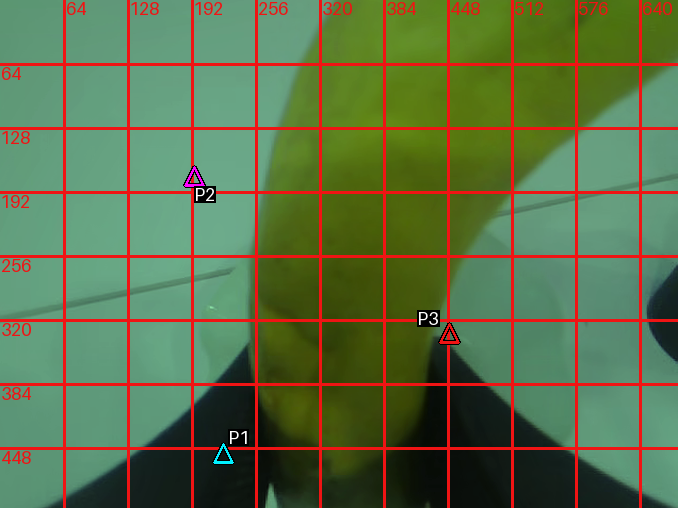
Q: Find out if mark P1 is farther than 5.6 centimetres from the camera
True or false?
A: True
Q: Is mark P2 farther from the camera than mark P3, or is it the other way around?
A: Mark P2
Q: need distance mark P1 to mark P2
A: 42.8 centimetres
